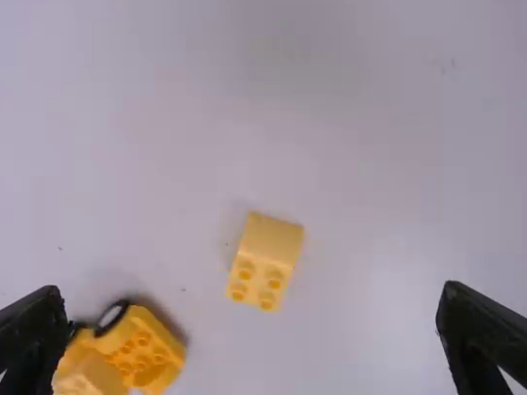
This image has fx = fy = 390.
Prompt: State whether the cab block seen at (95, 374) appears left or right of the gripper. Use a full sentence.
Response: For alignment with the cab block seen at (95, 374), the direction of travel is left.

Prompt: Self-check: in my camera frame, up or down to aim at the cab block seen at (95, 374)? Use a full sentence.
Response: From the wrist cam's viewpoint, getting the tool on the cab block seen at (95, 374) means going down.

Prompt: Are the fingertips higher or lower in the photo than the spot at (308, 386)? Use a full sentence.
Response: The fingertips are higher in the photo.

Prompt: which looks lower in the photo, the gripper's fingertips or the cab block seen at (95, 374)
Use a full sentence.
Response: In the photo, the cab block seen at (95, 374) appears lower than the gripper's fingertips.

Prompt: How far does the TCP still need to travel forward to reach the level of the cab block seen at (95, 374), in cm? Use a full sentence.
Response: Only counting the approach direction, the cab block seen at (95, 374) is forward of the fingertip plane by 8.8 cm.

